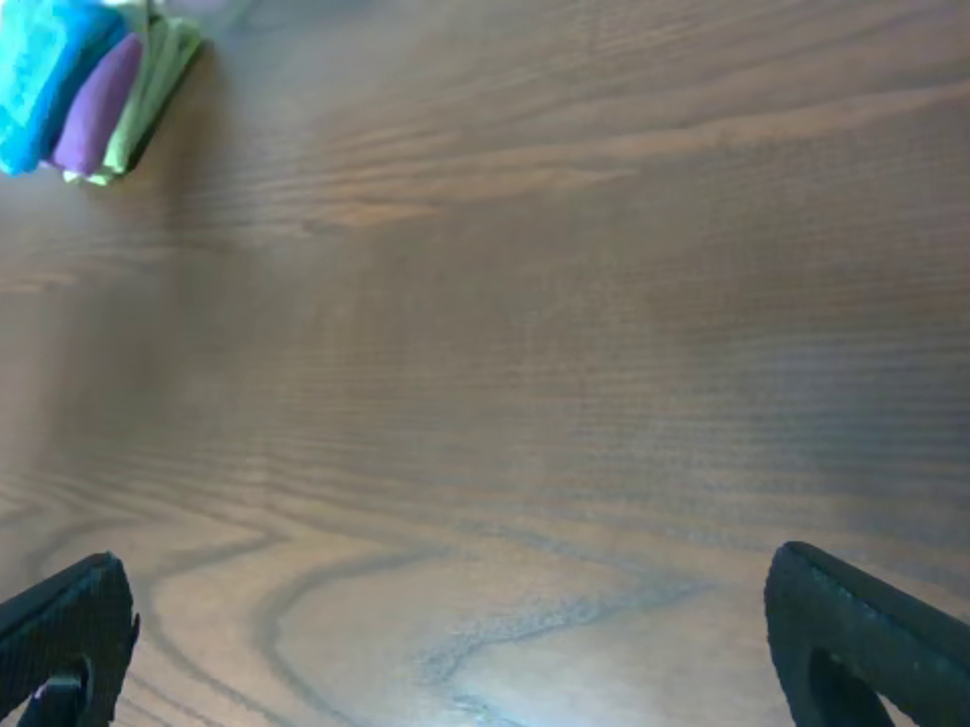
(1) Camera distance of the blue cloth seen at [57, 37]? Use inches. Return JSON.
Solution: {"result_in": 20.8}
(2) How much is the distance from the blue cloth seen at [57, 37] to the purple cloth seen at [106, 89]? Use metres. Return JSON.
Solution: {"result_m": 0.056}
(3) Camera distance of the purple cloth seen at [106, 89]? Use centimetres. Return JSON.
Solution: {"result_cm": 53.5}
